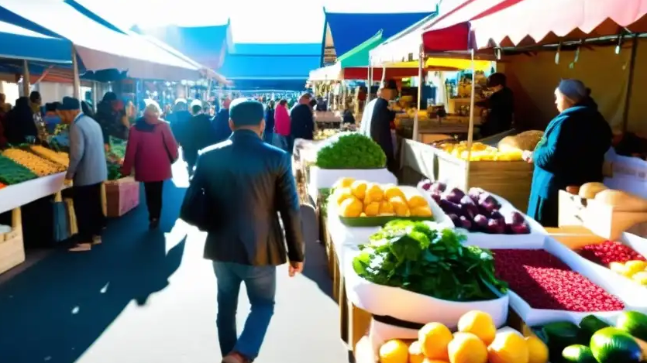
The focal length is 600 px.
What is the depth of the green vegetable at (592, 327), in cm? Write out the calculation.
Opposite edges: (579, 336), (603, 320)
Real size ≈ 13.0 cm
Apparent size = √((603 − 579)² + (336 − 320)²) = 29 px
Depth = focal length × real size ÷ apparent size = 600 × 13.0 ÷ 29 = 269.0 cm
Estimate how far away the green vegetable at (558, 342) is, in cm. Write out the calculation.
Opposite edges: (546, 343), (581, 329)
Real size ≈ 17.2 cm
Apparent size = √((581 − 546)² + (343 − 329)²) = 38 px
Depth = focal length × real size ÷ apparent size = 600 × 17.2 ÷ 38 = 271.6 cm
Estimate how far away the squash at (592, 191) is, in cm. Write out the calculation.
Opposite edges: (581, 197), (602, 182)
Real size ≈ 20.2 cm
Apparent size = √((602 − 581)² + (197 − 182)²) = 26 px
Depth = focal length × real size ÷ apparent size = 600 × 20.2 ÷ 26 = 466.2 cm
